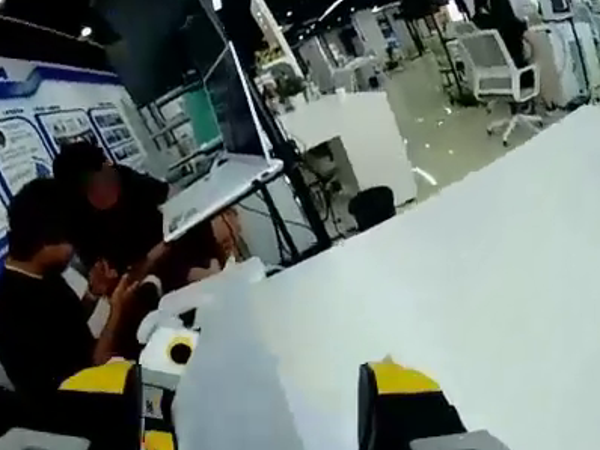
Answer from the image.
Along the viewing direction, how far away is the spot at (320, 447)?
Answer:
approximately 0.240 meters
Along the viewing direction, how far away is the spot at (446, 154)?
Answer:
approximately 2.640 meters
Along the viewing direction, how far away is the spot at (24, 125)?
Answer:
approximately 1.635 meters
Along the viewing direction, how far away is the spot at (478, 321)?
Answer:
approximately 0.290 meters
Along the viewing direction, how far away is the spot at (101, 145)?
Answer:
approximately 2.807 meters
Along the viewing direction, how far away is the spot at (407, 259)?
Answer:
approximately 0.433 meters
